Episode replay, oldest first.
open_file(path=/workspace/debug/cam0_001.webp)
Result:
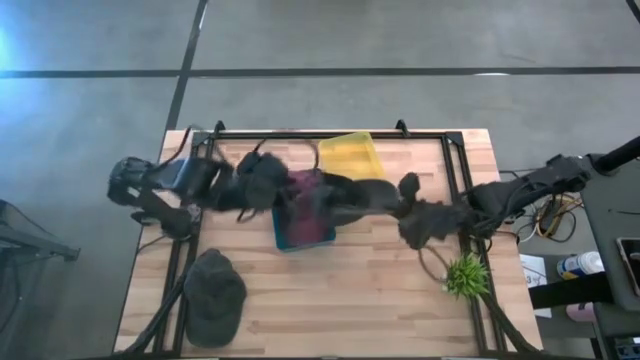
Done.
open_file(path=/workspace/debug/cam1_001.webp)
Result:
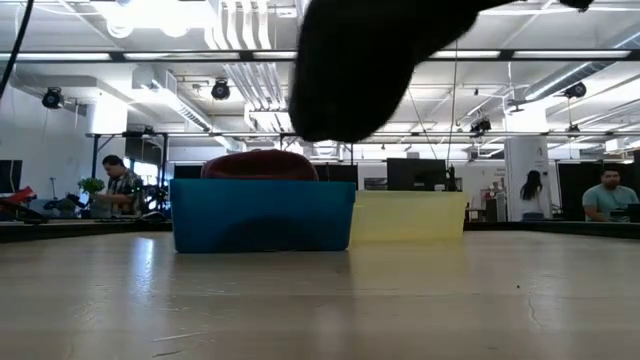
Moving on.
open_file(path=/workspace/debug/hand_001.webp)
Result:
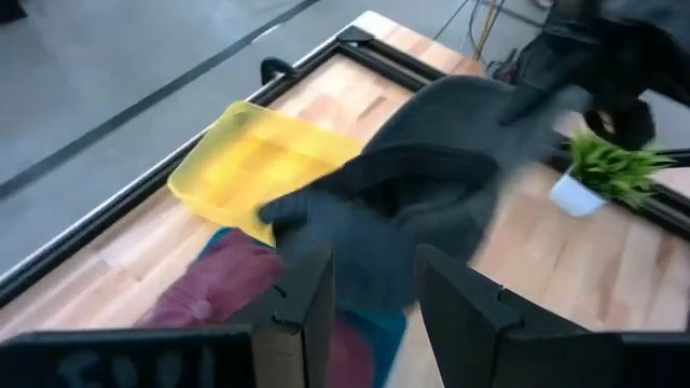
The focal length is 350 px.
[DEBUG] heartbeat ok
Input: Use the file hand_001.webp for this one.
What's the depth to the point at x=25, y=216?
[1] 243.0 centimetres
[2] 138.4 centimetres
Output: 2
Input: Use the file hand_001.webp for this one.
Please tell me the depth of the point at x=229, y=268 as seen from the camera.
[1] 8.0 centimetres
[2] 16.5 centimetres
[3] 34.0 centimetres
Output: 3
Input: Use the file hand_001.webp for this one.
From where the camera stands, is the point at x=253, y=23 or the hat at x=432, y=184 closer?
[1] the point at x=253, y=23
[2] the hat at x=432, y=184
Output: 2
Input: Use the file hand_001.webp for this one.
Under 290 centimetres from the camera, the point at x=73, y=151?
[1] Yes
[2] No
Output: 1
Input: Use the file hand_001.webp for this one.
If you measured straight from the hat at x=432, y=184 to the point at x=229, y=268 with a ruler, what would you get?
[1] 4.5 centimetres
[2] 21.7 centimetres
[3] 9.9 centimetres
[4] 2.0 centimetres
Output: 2
